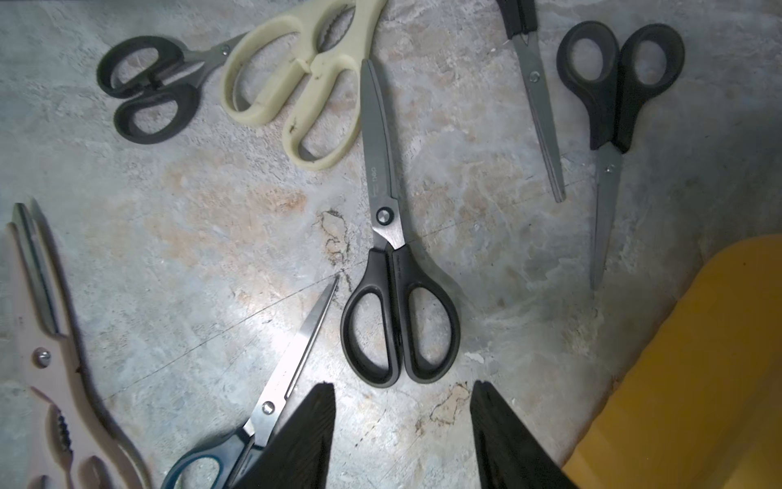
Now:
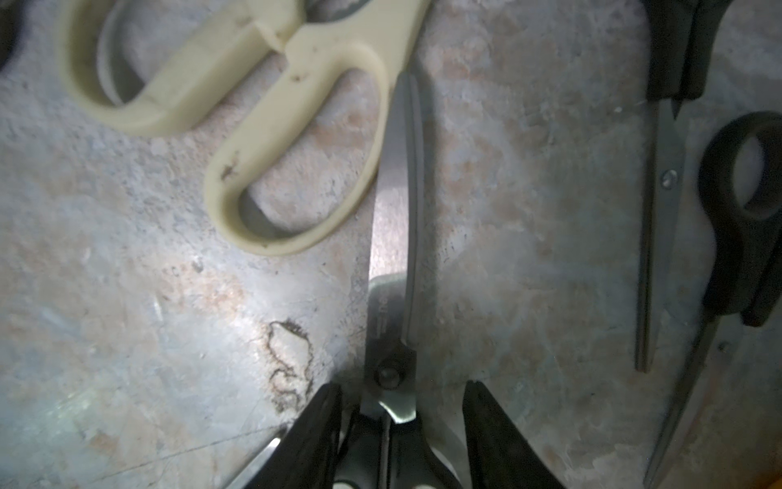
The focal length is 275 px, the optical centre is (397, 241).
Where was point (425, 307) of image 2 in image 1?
[406, 187]
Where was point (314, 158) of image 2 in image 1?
[331, 119]
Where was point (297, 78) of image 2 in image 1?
[317, 78]
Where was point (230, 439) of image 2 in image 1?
[309, 287]
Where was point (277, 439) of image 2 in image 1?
[335, 284]
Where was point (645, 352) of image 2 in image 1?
[559, 189]
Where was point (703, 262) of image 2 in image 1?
[581, 122]
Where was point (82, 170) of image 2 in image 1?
[227, 151]
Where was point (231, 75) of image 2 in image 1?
[287, 89]
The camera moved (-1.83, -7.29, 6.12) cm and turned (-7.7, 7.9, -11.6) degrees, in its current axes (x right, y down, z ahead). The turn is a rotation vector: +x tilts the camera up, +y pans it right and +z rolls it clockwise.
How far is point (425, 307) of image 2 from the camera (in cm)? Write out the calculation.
Same point in image 1: (406, 187)
Lens distortion: small
With the camera's turn undone = (406, 187) rotated by (7.7, -7.9, 11.6) degrees = (383, 147)
Parallax in y = 147 − 307 = -160 px
Pixels from centre = 147 − 241 = -94 px
Depth = (focal length × move down − pixels from centre × move ahead) ÷ parallax = (275 × (-7.29) − (-94) × 6.12) ÷ (-160) = (-2004.75 − (-575.28)) ÷ (-160) = -1429.47 ÷ (-160) = 8.9 cm
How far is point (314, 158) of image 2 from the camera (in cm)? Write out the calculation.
Same point in image 1: (331, 119)
Lens distortion: small, but non-square pixels can throw off triangulation
Estimated depth ≈ 8.3 cm
